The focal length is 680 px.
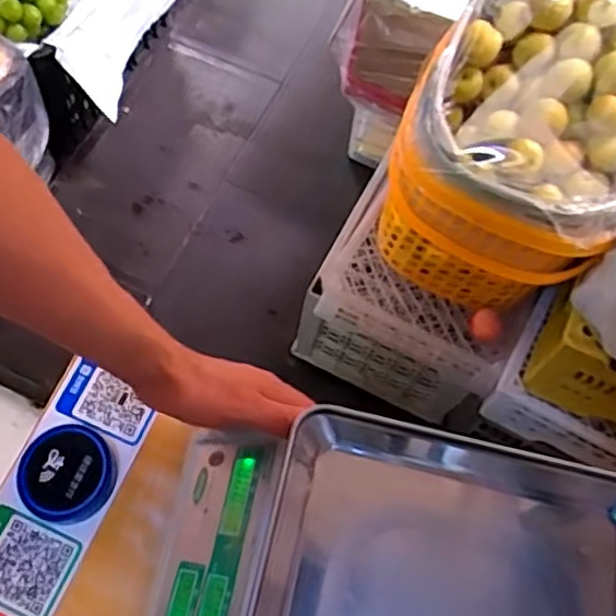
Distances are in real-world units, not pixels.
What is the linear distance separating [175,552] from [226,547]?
0.08 m

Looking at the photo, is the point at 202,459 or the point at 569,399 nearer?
the point at 202,459

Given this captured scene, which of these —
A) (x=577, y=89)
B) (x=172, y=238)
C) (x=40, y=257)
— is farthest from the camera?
(x=172, y=238)

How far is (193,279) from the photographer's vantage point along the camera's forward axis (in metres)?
1.32

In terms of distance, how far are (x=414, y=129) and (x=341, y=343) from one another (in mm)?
429

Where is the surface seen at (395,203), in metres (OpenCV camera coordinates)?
(0.110, -0.132, 0.902)

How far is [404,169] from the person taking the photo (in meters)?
0.84

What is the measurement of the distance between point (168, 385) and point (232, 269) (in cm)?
90.8

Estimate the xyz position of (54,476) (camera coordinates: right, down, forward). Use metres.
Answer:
(-0.202, 0.134, 0.519)

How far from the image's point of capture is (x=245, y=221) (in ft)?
4.48

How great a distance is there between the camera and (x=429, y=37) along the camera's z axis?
1078 millimetres

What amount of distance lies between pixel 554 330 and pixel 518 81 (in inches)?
13.04

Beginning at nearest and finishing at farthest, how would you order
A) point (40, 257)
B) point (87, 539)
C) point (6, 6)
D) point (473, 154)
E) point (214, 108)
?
point (40, 257)
point (87, 539)
point (473, 154)
point (6, 6)
point (214, 108)

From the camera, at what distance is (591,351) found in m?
0.81

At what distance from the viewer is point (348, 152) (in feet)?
4.82

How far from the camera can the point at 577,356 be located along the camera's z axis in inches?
32.57

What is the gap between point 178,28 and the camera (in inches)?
62.48

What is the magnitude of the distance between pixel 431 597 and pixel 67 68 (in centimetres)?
103.8

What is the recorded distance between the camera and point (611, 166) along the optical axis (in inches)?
35.64

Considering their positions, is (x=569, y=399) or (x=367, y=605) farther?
(x=569, y=399)

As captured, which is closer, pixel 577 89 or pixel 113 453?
pixel 113 453

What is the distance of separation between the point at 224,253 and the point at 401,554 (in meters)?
0.84

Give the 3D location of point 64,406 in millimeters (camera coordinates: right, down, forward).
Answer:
(-206, 84, 557)
